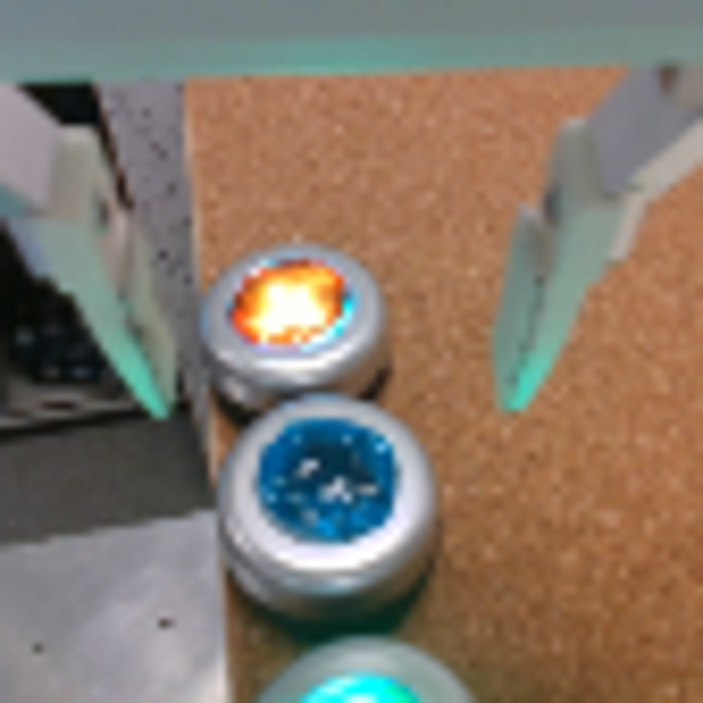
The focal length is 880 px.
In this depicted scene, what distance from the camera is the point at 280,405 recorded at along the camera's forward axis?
0.280 metres

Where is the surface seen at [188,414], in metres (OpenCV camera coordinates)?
(-0.371, 0.133, 1.907)

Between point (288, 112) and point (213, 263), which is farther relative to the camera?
point (288, 112)

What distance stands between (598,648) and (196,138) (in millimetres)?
302

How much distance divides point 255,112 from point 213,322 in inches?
7.03

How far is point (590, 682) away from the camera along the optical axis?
0.262m

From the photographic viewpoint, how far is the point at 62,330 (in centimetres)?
180.8

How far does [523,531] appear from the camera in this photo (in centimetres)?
29.4

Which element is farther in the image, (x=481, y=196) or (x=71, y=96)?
(x=71, y=96)

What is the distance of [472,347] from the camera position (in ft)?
1.134

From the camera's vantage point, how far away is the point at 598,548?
0.289 metres

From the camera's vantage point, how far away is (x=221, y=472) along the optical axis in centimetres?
26.8

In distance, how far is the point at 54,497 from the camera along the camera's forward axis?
178.8 cm

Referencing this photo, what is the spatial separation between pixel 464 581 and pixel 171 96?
0.884 m

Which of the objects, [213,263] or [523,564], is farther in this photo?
[213,263]

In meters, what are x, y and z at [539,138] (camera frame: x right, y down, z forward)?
(0.087, -0.104, 0.427)

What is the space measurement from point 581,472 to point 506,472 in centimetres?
2.6

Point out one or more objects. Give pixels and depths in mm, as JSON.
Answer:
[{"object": "blue light", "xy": [330, 497], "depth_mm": 257}, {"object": "amber light", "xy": [297, 313], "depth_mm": 306}]
